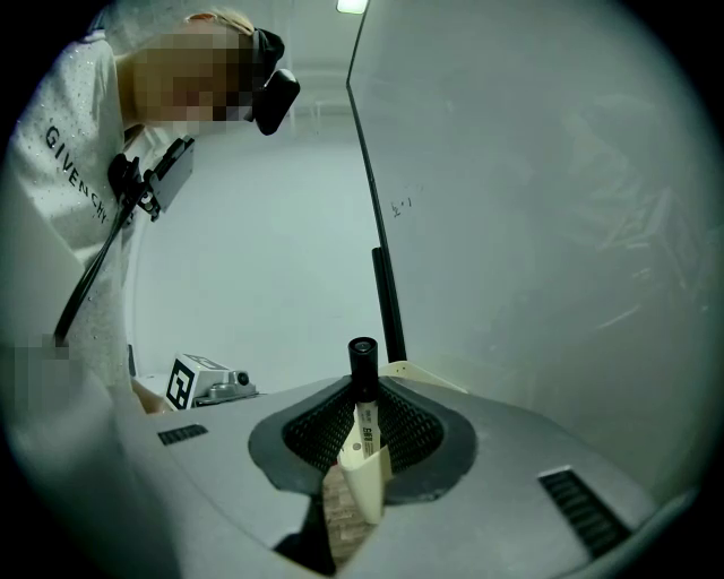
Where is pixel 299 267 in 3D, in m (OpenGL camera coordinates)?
(-0.497, 0.178, -1.289)

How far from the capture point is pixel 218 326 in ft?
3.617

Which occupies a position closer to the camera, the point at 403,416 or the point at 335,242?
the point at 403,416

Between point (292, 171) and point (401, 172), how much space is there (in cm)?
172.2

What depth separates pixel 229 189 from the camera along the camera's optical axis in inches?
48.67

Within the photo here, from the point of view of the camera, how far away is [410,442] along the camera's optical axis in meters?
0.065

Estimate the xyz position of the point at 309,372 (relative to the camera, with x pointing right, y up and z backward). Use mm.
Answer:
(-410, -637, -1213)

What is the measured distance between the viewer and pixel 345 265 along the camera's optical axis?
136.5 cm

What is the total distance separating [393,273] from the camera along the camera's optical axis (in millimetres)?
231

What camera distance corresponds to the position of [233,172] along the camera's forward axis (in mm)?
1260

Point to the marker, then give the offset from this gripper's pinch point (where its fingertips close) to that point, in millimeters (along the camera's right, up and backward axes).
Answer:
[362,412], offset (7, -29, 6)

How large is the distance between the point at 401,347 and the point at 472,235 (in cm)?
17.2

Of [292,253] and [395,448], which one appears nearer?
[395,448]

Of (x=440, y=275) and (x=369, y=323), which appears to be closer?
(x=440, y=275)

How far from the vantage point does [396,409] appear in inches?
3.16

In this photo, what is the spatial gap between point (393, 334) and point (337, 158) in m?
1.899

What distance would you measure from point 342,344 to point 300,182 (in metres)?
1.479

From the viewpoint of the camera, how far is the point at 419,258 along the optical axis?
0.553 feet
